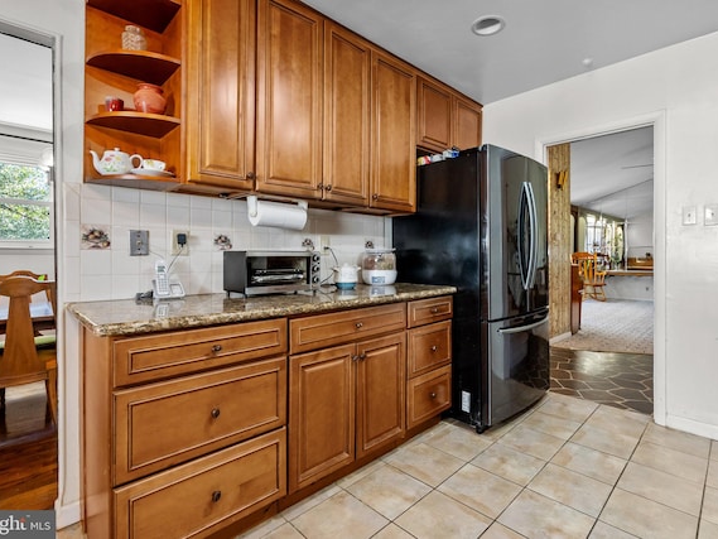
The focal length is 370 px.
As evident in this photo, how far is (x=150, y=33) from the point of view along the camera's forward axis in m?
1.78

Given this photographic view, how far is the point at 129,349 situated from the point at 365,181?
60.9 inches

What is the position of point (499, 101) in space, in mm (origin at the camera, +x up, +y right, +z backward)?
(1431, 1198, -3147)

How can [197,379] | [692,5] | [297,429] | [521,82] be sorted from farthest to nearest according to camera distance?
[521,82]
[692,5]
[297,429]
[197,379]

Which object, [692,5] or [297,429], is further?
[692,5]

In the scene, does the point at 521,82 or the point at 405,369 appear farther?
the point at 521,82

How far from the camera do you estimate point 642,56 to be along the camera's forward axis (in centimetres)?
240

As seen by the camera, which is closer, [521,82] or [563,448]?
[563,448]

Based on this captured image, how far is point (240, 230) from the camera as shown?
2.12 meters

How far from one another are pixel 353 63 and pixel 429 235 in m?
1.16

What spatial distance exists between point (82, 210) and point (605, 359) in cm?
460

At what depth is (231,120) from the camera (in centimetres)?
171

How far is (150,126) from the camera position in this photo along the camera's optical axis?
1.67 metres

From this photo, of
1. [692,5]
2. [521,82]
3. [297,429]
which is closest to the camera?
[297,429]

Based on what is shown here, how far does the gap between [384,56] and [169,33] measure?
4.06ft

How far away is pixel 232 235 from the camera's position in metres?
2.09

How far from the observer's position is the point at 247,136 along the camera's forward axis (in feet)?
5.81

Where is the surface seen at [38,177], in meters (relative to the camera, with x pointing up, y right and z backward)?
(0.99, -3.42, -4.13)

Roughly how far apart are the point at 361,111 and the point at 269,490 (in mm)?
2002

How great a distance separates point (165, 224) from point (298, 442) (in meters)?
1.21

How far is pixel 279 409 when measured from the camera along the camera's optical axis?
1.52m

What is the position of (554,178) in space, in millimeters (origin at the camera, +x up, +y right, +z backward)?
(1194, 2572, -4818)

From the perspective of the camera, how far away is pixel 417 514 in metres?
1.57
